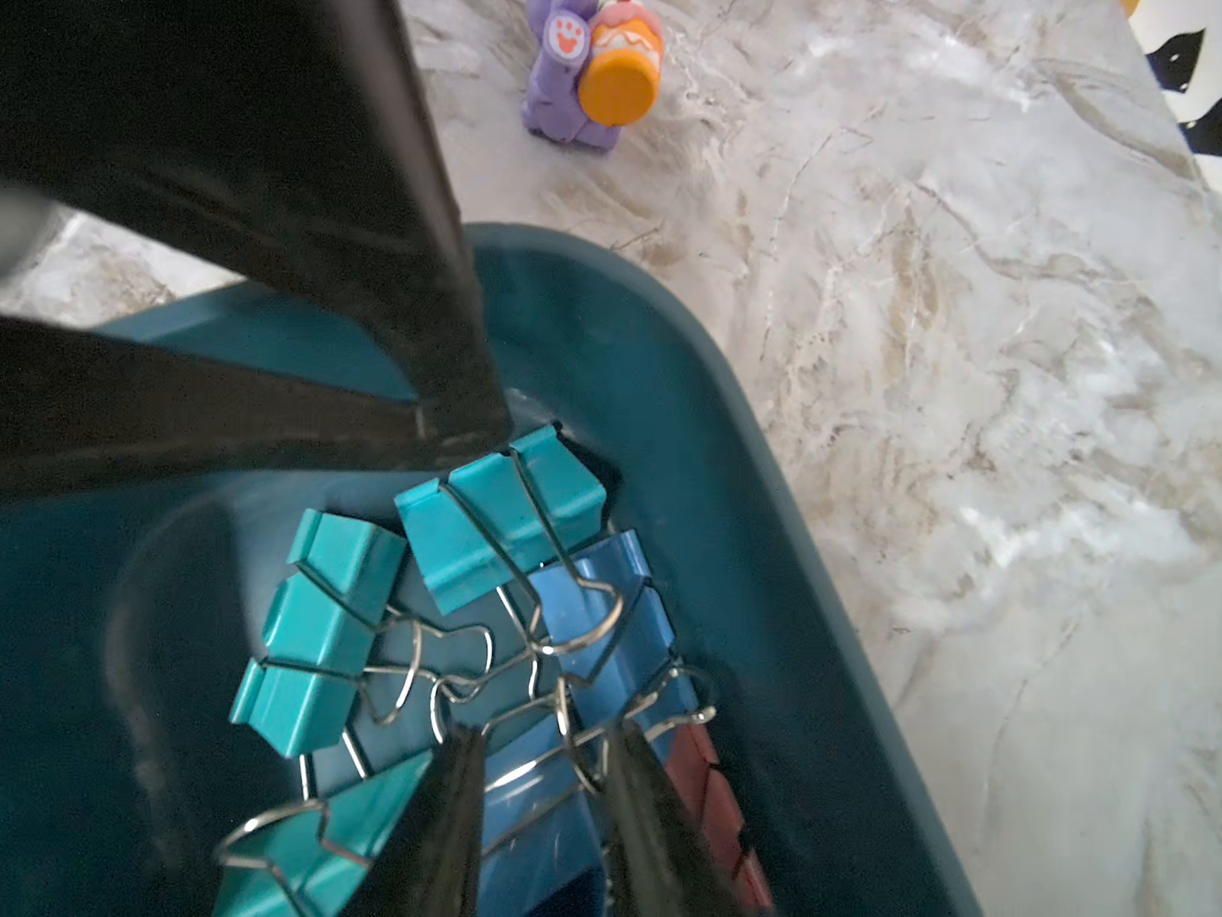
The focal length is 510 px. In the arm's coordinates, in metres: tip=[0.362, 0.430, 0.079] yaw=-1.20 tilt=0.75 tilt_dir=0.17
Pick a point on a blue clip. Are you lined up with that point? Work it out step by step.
Blue clip: at (538, 834)
Going straight down, the gripper lands at: (515, 700)
Offset right in the picture ≈ 0.006 m
Offset up in the picture ≈ -0.027 m
Picture right, in the arm's axes = (cos(yaw), sin(yaw)) = (cos(-1.20), sin(-1.20)) = (0.362, -0.932)
Picture up, in the arm's axes = (-sin(yaw), cos(yaw)) = (0.932, 0.362)
Move = offset right × picture right + offset up × picture up = 0.006 × (0.362, -0.932) + (-0.027) × (0.932, 0.362) = (-0.023, -0.015) m
New position = tip + move = (0.362, 0.430) + (-0.023, -0.015) = (0.339, 0.415) m
Length of the move = √((-0.023)² + (-0.015)²) = 0.027 m
Lined up (within 0.02 m)? 0.027 ≥ 0.02, so no
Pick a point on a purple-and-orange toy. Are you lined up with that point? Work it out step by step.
Purple-and-orange toy: at (586, 71)
Going straight down, the gripper lands at: (515, 700)
Offset right in the picture ≈ 0.012 m
Offset up in the picture ≈ 0.170 m
Picture right, in the arm's axes = (cos(yaw), sin(yaw)) = (cos(-1.20), sin(-1.20)) = (0.362, -0.932)
Picture up, in the arm's axes = (-sin(yaw), cos(yaw)) = (0.932, 0.362)
Move = offset right × picture right + offset up × picture up = 0.012 × (0.362, -0.932) + 0.170 × (0.932, 0.362) = (0.163, 0.050) m
New position = tip + move = (0.362, 0.430) + (0.163, 0.050) = (0.525, 0.480) m
Length of the move = √(0.163² + 0.050²) = 0.170 m
Lined up (within 0.02 m)? 0.170 ≥ 0.02, so no
